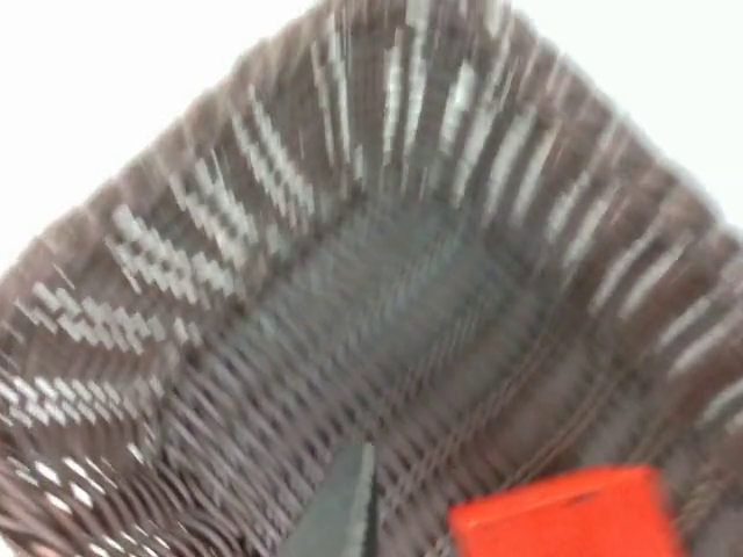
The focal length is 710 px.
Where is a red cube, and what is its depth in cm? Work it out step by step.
Position in the image: (563, 520)
Endpoints: (448, 511), (668, 511)
Size in the image = 668 - 448 = 220 px
Physical size ≈ 5.9 cm
Distance = focal length * physical size / size in the image = 710 * 5.9 / 220 = 19.0 cm
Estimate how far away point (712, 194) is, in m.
0.254
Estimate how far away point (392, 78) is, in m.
0.217
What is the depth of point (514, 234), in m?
0.235
